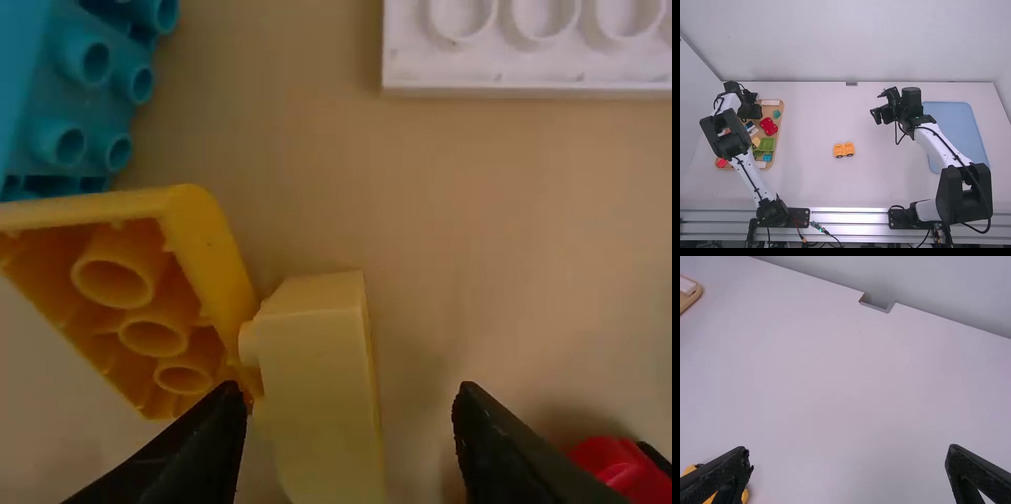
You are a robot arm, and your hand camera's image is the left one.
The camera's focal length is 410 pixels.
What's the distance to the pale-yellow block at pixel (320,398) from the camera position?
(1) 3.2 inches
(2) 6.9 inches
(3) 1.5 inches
(1)
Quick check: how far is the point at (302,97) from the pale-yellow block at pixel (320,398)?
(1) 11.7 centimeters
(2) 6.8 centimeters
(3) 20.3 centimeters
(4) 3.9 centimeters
(2)
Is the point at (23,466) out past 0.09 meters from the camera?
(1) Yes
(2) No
(1)
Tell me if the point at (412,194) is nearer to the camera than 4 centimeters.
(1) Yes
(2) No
(2)
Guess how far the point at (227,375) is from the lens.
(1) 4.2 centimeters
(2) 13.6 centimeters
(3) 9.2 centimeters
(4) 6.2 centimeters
(3)
